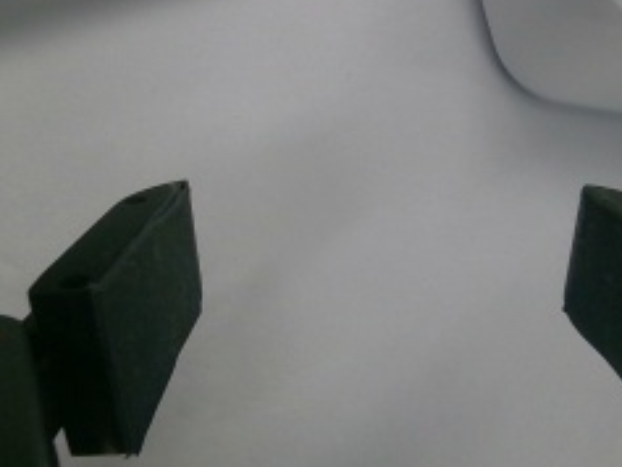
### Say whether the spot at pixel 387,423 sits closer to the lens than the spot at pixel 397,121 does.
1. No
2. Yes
2

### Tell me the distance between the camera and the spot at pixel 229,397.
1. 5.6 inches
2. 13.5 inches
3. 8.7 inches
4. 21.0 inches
1

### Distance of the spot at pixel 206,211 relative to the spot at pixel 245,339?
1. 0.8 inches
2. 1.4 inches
2

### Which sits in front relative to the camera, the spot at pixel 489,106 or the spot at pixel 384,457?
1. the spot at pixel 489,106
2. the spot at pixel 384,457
2

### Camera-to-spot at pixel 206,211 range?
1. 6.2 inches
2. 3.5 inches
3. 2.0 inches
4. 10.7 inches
1

